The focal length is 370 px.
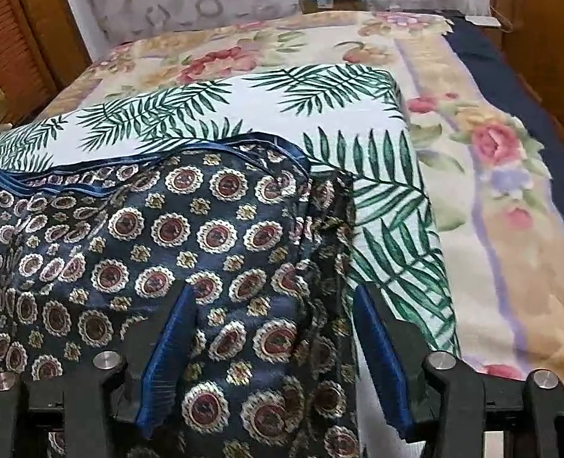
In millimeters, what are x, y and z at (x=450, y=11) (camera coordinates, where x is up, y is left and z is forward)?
(1115, -897, 1548)

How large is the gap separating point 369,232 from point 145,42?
142.8cm

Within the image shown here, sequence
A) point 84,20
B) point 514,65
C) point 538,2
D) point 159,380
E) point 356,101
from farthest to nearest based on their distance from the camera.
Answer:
point 84,20 → point 514,65 → point 538,2 → point 356,101 → point 159,380

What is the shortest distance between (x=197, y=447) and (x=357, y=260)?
0.410 ft

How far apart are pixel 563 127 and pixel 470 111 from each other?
2.768ft

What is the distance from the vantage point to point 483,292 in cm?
43.8

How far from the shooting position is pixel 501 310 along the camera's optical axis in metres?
0.414

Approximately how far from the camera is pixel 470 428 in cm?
5.7

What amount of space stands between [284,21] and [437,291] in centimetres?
131.8

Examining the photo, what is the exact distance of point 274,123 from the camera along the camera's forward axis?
28.5 cm

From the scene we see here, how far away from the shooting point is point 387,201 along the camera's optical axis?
20.8 cm

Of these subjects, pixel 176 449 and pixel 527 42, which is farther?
pixel 527 42

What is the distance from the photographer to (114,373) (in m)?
0.072

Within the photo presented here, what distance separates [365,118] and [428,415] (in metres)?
0.238

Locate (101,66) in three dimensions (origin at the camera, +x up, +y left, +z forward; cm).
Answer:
(60.5, 69.0, 118.7)

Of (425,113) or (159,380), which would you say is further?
(425,113)

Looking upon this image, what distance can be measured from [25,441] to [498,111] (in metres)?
0.862

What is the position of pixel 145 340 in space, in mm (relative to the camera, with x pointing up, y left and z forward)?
(-28, 34, 85)

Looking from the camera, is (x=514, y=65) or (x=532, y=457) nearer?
(x=532, y=457)

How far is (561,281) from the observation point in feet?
1.349

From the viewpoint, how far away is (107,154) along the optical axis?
0.306 m

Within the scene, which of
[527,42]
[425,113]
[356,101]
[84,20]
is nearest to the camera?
[356,101]

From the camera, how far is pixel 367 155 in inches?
9.39
